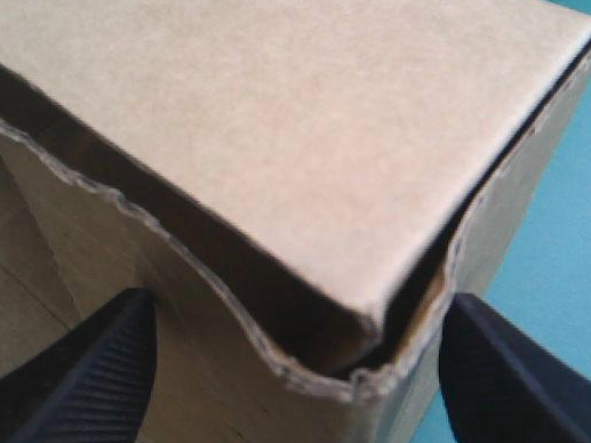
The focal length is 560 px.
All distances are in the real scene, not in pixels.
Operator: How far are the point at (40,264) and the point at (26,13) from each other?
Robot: The segment joining the point at (40,264) and the point at (26,13) has a length of 19.9 cm.
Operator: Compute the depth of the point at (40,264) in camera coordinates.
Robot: The point at (40,264) appears at a camera distance of 29.9 cm.
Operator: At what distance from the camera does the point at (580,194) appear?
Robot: Relative to the camera, the point at (580,194) sits at a depth of 30.8 cm.
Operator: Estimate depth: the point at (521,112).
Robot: From the lens, the point at (521,112) is about 10.7 cm away.
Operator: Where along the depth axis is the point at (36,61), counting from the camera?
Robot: Looking through the camera, the point at (36,61) is about 11.7 cm away.
